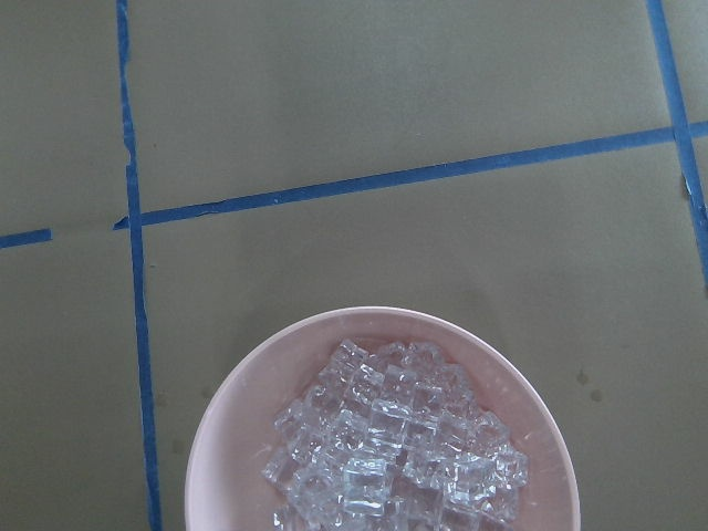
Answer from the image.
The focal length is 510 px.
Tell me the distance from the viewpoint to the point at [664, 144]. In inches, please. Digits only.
14

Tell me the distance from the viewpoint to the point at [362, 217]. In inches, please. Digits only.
15

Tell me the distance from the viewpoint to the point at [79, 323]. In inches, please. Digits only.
16

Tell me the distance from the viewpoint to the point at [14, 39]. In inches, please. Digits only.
17

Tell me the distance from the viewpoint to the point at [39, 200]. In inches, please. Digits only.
16

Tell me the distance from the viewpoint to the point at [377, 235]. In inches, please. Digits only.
15

